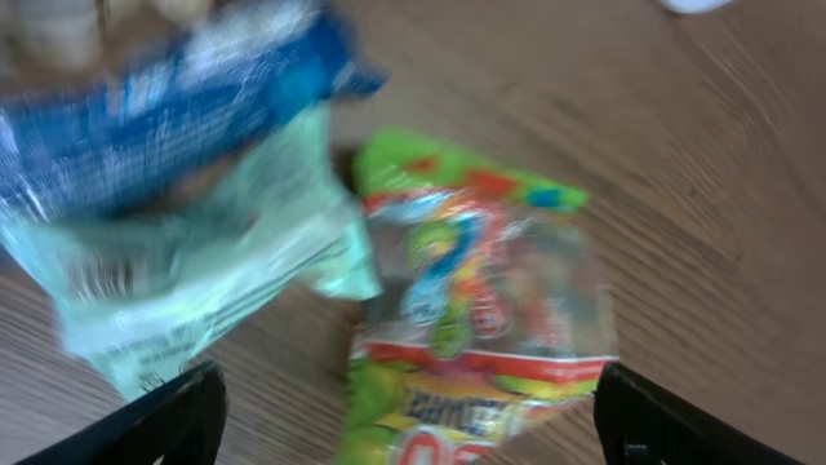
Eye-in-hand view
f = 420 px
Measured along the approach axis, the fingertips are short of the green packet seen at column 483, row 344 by 6.8 centimeters.
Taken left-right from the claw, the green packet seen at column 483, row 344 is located 3.1 centimeters to the right.
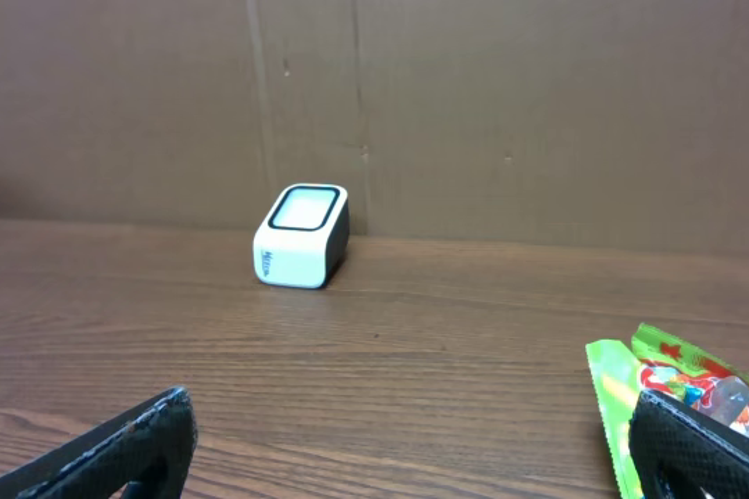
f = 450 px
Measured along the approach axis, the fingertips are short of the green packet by 18.4 centimeters.
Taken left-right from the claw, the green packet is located 17.8 centimeters to the right.
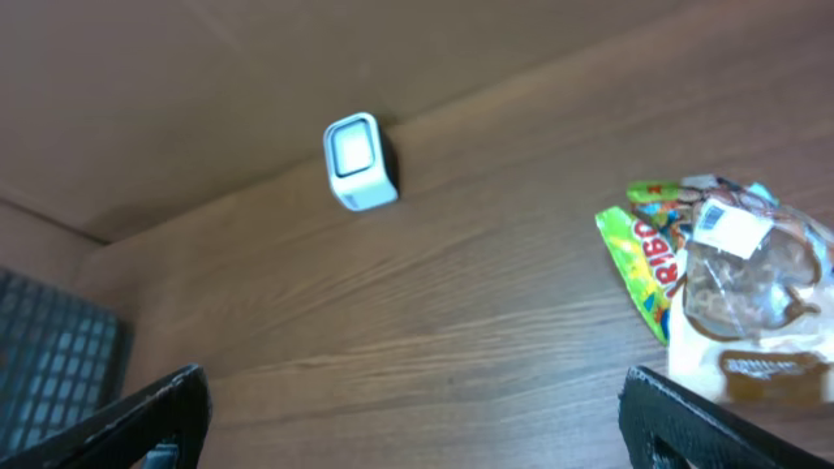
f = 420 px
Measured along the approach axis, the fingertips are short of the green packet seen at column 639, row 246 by 29.6 centimeters.
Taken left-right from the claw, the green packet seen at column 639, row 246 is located 21.7 centimeters to the right.
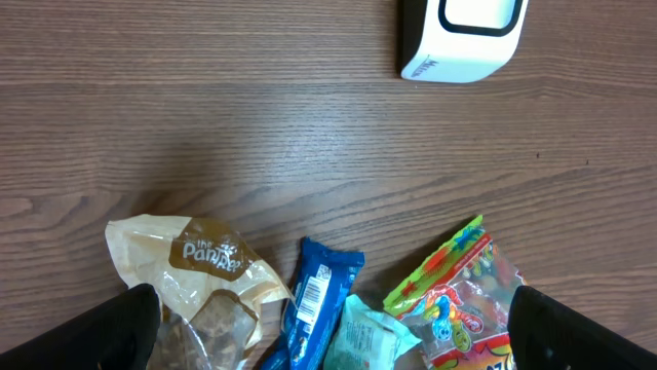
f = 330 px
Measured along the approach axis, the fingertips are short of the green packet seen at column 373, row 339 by 12.7 centimeters.
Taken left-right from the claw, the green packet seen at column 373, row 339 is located 3.7 centimeters to the right.
